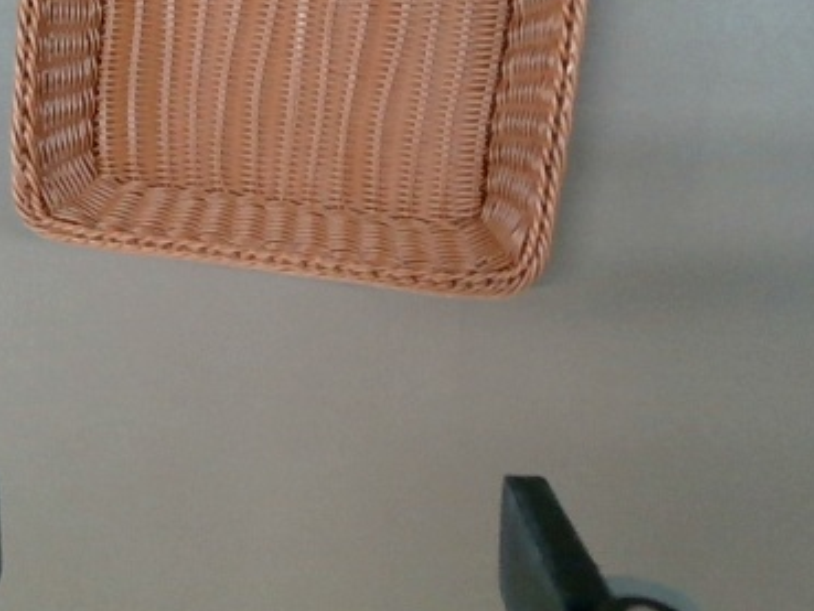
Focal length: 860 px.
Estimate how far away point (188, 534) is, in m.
0.64
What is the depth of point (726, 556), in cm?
61.1
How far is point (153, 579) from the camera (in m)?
0.65
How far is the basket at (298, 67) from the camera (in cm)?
53.3
